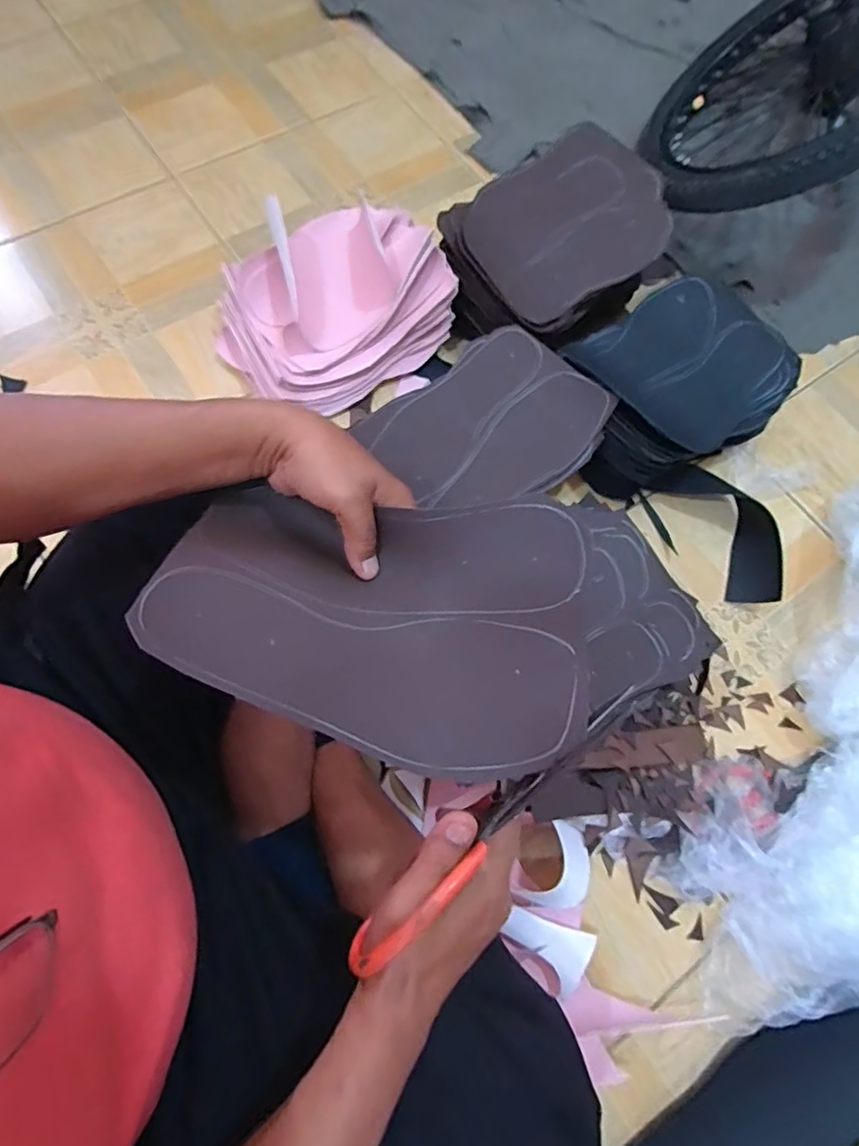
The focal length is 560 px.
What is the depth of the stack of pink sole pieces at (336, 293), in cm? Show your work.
Edges: (218, 307), (451, 307)
True span: about 29.0 cm
Apparent span = 451 - 218 = 233 px
Distance = focal length * true span / apparent span = 560 * 29.0 / 233 = 69.7 cm
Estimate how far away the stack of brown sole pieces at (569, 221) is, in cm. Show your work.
Edges: (456, 317), (662, 181)
True span: about 31.8 cm
Apparent span = sqrt((662 - 456)^2 + (317 - 181)^2) = 247 px
Distance = focal length * true span / apparent span = 560 * 31.8 / 247 = 72.1 cm
